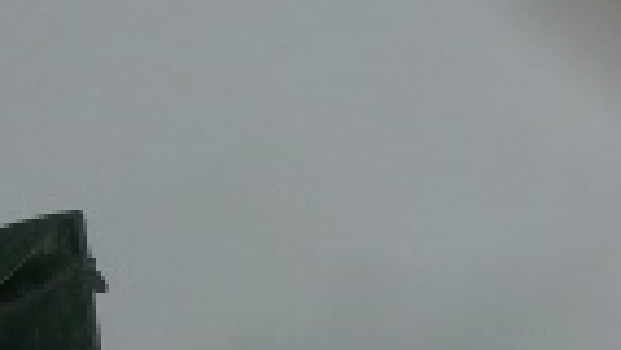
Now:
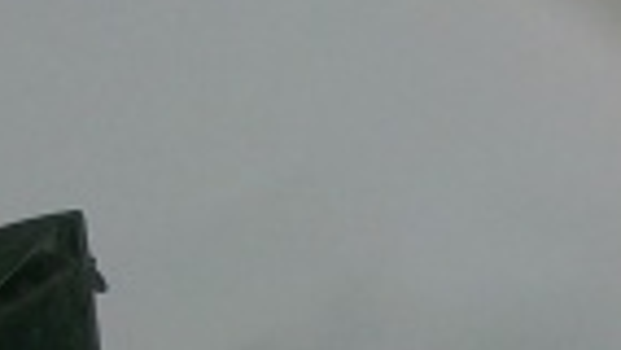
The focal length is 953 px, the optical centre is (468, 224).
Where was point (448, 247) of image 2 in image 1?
[445, 321]
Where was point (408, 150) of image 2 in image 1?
[405, 217]
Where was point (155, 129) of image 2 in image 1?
[149, 193]
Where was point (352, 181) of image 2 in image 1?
[348, 250]
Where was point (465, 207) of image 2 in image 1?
[462, 279]
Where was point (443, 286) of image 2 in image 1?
out of view
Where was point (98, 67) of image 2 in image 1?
[91, 127]
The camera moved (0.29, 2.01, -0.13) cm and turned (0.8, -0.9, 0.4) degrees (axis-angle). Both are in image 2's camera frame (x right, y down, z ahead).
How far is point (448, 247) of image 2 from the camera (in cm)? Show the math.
Match in image 1: (445, 321)
Lens distortion: small
Without the rotation = (445, 321) rotated by (-0.8, 0.9, -0.4) degrees = (461, 335)
Shift in y = 335 - 247 = 88 px
Pixels from centre = 335 - 224 = 111 px
Depth = (focal length * move down - pixels from centre * move ahead) / shift = (953 * 2.01 - 111 * (-0.13)) / 88 = (1915.53 - (-14.43)) / 88 = 1929.96 / 88 = 21.9 cm
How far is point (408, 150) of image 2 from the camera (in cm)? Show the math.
Match in image 1: (405, 217)
Lens distortion: small
Without the rotation = (405, 217) rotated by (-0.8, 0.9, -0.4) degrees = (420, 231)
Shift in y = 231 - 150 = 81 px
Pixels from centre = 231 - 224 = 7 px
Depth = (focal length * move down - pixels from centre * move ahead) / shift = (953 * 2.01 - 7 * (-0.13)) / 81 = (1915.53 - (-0.91)) / 81 = 1916.44 / 81 = 23.7 cm
